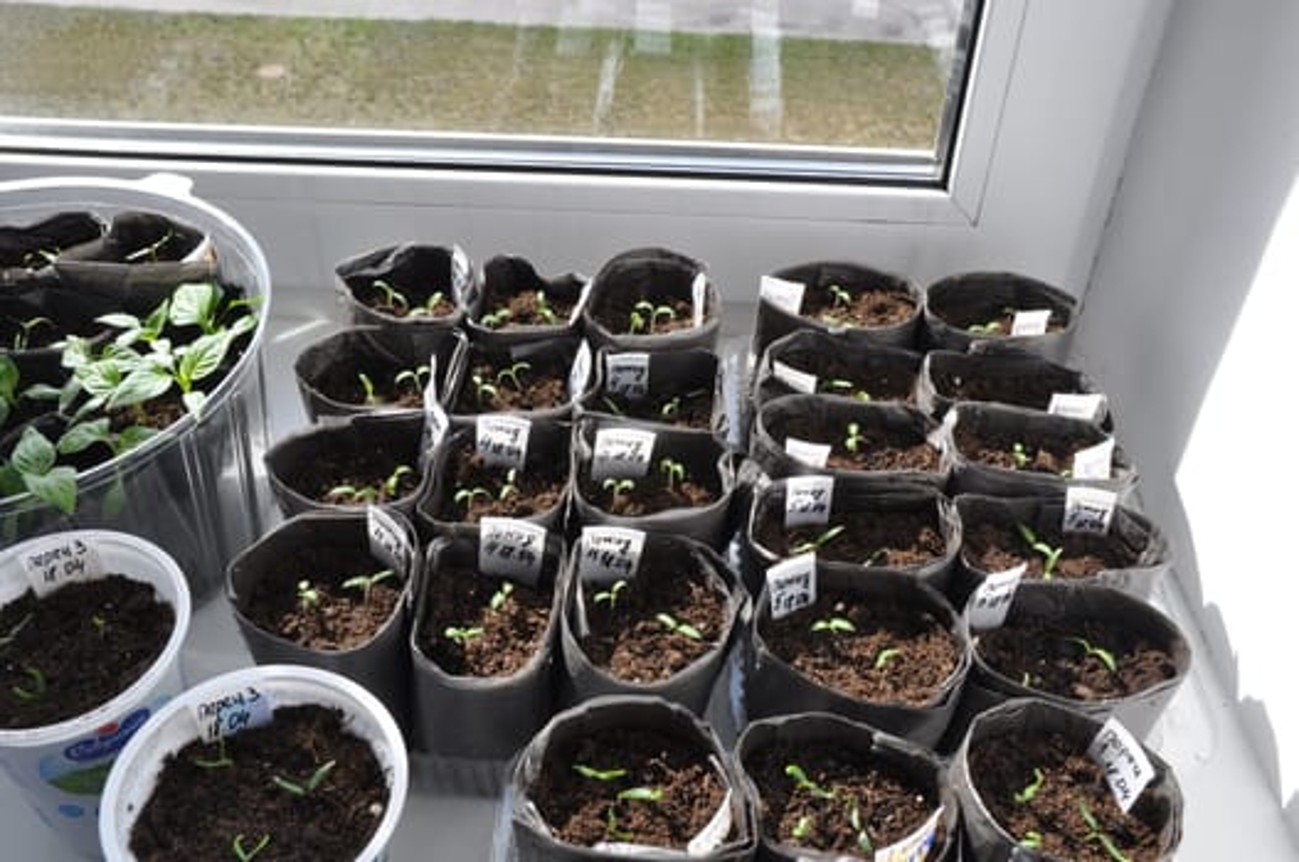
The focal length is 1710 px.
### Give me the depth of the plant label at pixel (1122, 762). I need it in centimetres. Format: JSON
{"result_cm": 60.3}

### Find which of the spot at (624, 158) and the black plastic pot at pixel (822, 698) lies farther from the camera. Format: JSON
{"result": "spot at (624, 158)"}

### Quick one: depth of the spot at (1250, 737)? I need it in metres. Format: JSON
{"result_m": 0.679}

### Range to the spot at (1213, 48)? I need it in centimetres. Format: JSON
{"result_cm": 71.3}

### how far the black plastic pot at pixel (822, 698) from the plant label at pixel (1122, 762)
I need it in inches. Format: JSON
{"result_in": 4.2}

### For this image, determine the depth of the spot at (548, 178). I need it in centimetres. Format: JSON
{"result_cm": 79.4}

